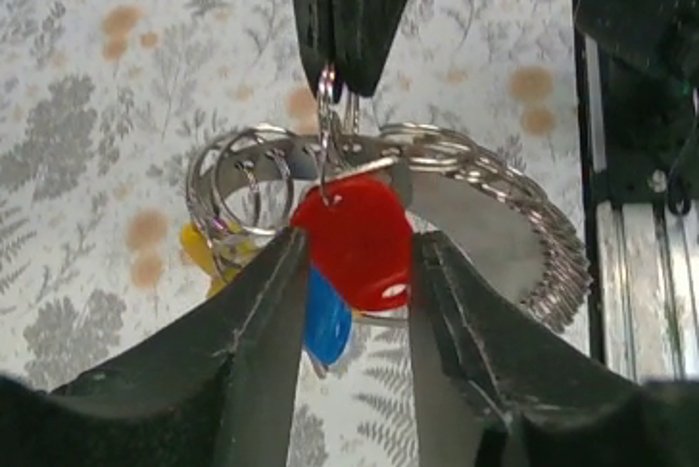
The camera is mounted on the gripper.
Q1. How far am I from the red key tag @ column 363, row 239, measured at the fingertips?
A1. 6 millimeters.

